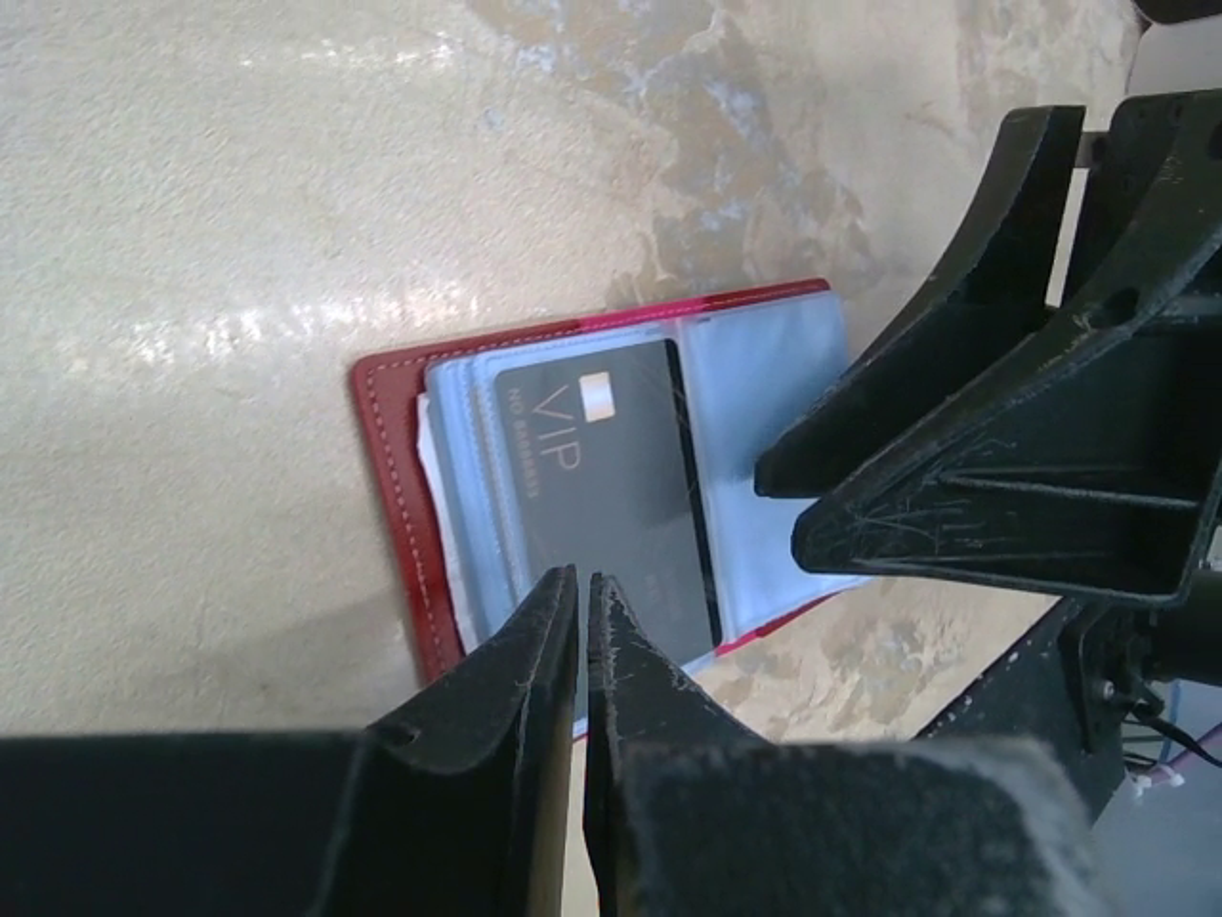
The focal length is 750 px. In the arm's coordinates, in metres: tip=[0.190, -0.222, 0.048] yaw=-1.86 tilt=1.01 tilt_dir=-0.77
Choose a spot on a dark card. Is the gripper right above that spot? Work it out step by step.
Dark card: pixel (596, 430)
Where the gripper would land: (519, 573)
Gap right in the picture ≈ 0.020 m
Gap up in the picture ≈ 0.033 m
Picture right, in the arm's axes = (cos(yaw), sin(yaw)) = (cos(-1.86), sin(-1.86)) = (-0.285, -0.958)
Picture up, in the arm's axes = (-sin(yaw), cos(yaw)) = (0.958, -0.285)
Move = gap right × picture right + gap up × picture up = 0.020 × (-0.285, -0.958) + 0.033 × (0.958, -0.285) = (0.026, -0.029) m
Goal = tip + move = (0.190, -0.222) + (0.026, -0.029) = (0.216, -0.251) m
Length of the move = √(0.026² + (-0.029)²) = 0.039 m
Lined up (within 0.02 m)? 0.039 ≥ 0.02, so no
